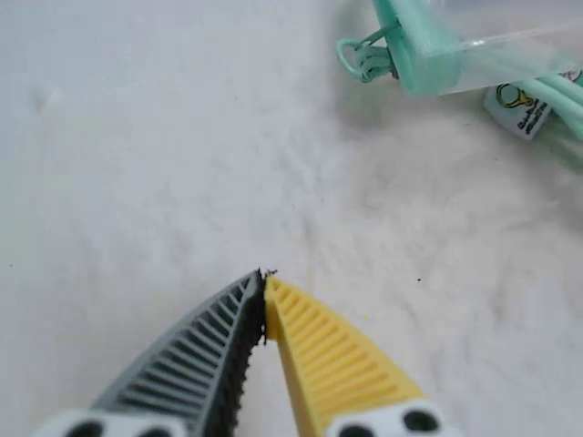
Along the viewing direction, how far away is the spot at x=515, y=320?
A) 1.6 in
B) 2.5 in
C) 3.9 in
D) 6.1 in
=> D
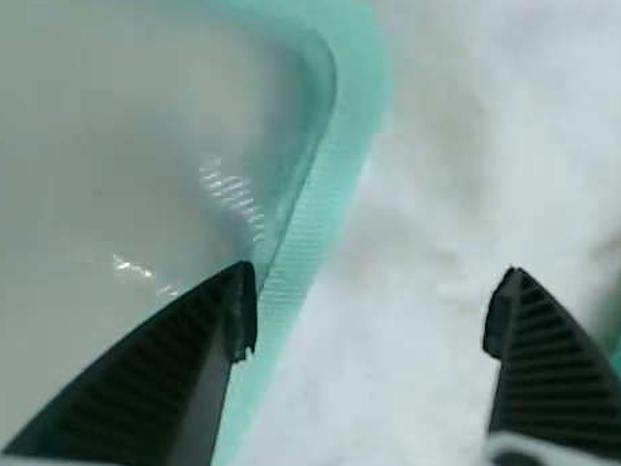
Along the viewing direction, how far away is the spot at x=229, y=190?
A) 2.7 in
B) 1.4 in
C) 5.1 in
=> C
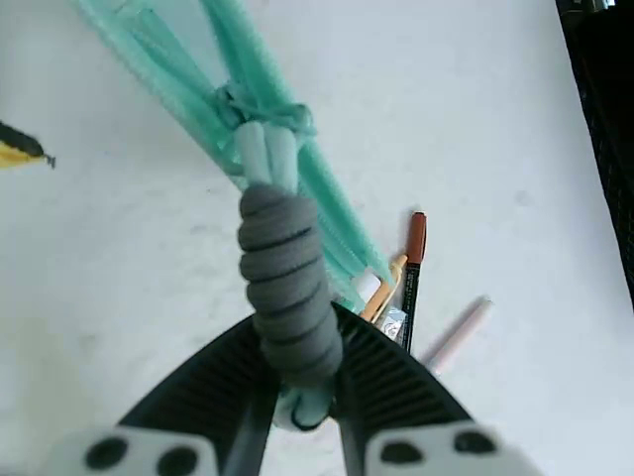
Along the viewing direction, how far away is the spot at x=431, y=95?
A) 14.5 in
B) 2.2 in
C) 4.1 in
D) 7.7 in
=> A
